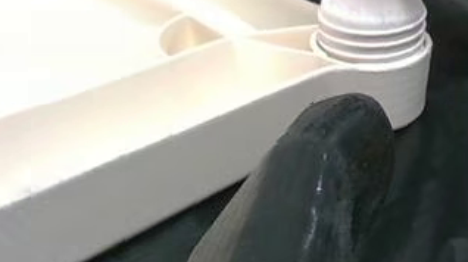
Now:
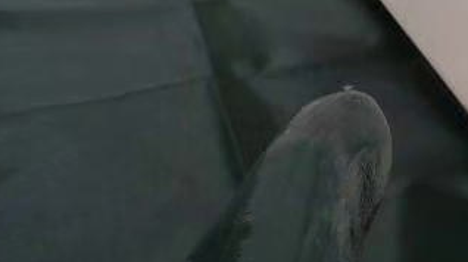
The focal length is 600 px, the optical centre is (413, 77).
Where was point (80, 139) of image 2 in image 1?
out of view
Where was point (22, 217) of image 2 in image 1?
out of view
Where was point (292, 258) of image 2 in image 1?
on the gripper
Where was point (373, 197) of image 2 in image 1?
on the gripper
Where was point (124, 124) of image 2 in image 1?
out of view
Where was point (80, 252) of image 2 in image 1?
out of view
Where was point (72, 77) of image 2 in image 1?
out of view
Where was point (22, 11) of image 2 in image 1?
out of view
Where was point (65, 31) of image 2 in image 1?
out of view
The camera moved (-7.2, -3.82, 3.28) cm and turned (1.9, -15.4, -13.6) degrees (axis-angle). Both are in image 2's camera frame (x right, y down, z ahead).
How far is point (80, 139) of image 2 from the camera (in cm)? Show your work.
Match in image 1: out of view, so can't triangulate
Depth by eye ≈ 27.0 cm
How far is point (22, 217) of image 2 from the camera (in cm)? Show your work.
Match in image 1: out of view, so can't triangulate
Depth by eye ≈ 23.0 cm
